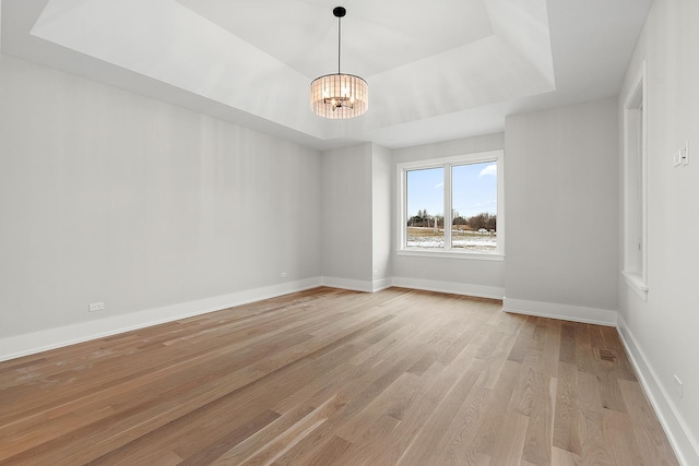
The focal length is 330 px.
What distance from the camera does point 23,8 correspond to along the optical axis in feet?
8.47

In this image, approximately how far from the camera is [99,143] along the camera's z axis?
3682 mm

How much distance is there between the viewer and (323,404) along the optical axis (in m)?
2.24

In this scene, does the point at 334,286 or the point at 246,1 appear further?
the point at 334,286

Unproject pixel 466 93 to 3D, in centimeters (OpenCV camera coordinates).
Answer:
(156, -186, 436)

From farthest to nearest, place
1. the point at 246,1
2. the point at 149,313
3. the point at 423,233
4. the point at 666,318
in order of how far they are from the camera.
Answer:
1. the point at 423,233
2. the point at 149,313
3. the point at 246,1
4. the point at 666,318

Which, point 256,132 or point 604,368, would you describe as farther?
point 256,132

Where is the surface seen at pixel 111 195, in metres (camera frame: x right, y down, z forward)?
(-2.73, -0.43, 3.78)

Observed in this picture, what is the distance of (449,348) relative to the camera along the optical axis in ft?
10.8

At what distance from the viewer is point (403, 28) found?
3.77m

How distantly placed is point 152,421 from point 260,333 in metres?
1.74

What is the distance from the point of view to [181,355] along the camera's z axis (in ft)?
10.3

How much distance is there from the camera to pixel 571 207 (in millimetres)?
4270

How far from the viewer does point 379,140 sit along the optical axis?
6.00 metres

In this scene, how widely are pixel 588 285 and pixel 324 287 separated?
14.1 feet

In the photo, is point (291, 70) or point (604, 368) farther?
point (291, 70)

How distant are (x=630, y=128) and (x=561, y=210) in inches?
48.4

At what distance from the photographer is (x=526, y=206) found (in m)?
4.61

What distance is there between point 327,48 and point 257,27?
0.89m

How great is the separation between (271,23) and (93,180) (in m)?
2.63

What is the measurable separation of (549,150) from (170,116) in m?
5.07

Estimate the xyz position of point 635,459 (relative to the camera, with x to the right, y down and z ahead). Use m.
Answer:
(1.49, 1.18, 1.71)

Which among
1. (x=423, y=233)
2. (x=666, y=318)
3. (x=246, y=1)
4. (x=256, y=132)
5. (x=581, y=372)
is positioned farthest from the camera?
(x=423, y=233)
